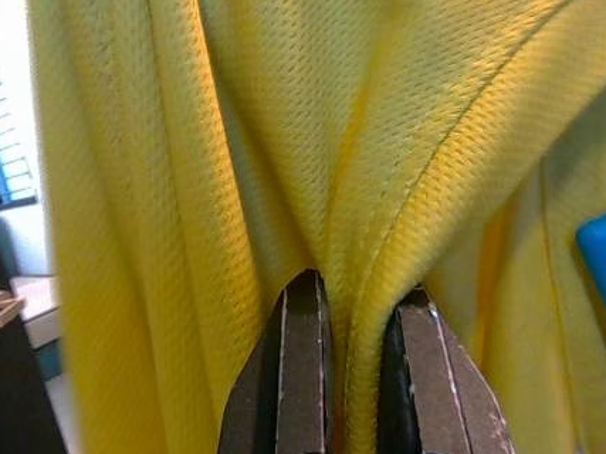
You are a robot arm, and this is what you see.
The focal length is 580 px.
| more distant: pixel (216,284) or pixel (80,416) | Pixel (80,416). |
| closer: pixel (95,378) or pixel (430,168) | Pixel (430,168). |
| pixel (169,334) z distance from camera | 10.5 cm. |
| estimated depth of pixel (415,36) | 9.3 cm. |
